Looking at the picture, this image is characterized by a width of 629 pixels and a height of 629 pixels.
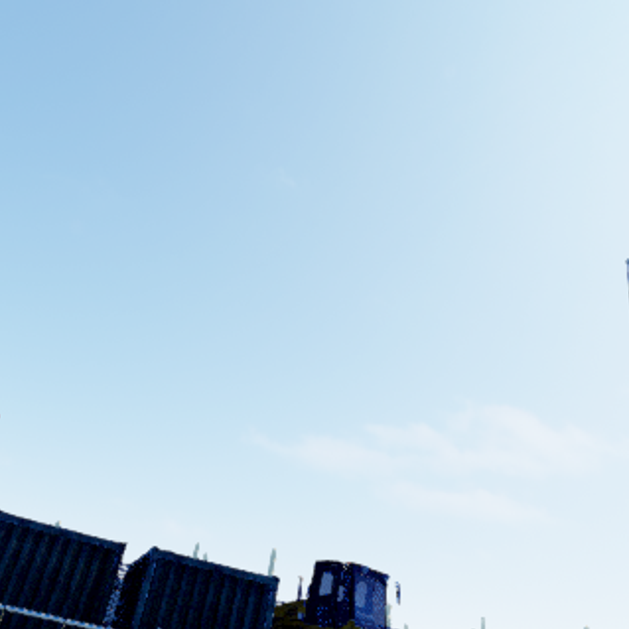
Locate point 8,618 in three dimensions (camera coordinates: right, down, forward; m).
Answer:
(-5.29, 5.15, 11.01)

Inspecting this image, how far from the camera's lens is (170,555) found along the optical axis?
1179cm

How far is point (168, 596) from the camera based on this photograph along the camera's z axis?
11.5m

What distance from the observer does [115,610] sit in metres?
16.5

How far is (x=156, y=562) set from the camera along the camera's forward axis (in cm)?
1169

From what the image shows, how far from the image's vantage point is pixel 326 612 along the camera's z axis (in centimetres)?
1668

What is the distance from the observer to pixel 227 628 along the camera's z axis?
11.7 metres

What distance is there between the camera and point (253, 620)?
39.1 ft

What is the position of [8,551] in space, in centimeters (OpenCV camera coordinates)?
(-547, 414, 1129)

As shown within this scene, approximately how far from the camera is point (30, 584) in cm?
1130

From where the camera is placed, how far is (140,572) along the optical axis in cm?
1270

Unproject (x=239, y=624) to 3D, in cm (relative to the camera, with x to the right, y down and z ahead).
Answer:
(-141, 551, 1180)
